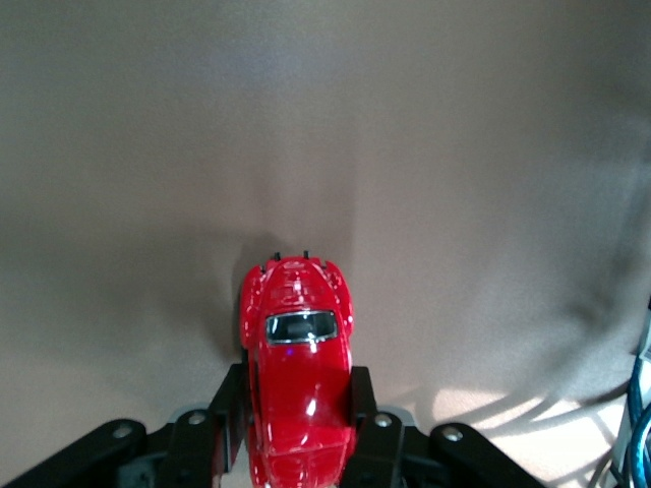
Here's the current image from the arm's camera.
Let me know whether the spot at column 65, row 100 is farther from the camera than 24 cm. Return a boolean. False
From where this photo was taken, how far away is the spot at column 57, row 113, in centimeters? 13.7 cm
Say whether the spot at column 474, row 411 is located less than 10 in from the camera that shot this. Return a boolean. True
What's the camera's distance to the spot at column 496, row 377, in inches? 8.4 in
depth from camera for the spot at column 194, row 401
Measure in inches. 6.8 in
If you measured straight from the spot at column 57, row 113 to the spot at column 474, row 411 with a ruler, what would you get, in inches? 9.3 in
